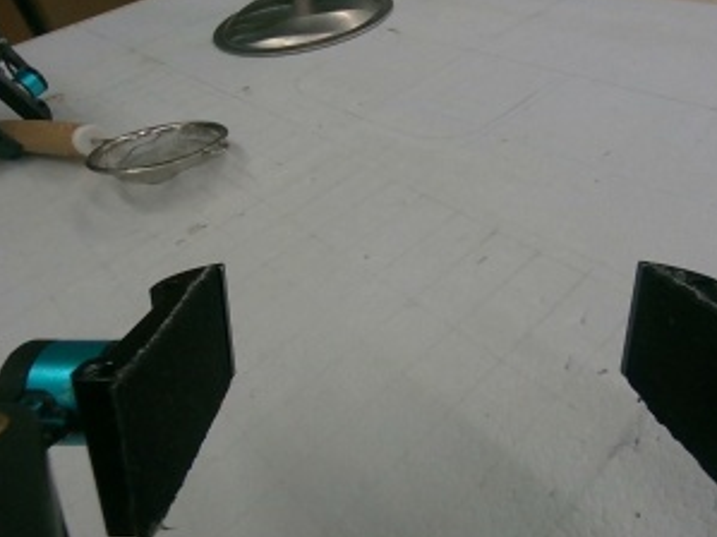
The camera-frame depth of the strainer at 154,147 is 30.0 centimeters.
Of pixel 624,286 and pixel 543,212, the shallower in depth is pixel 624,286.
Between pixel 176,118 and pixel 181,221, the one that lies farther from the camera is pixel 176,118.
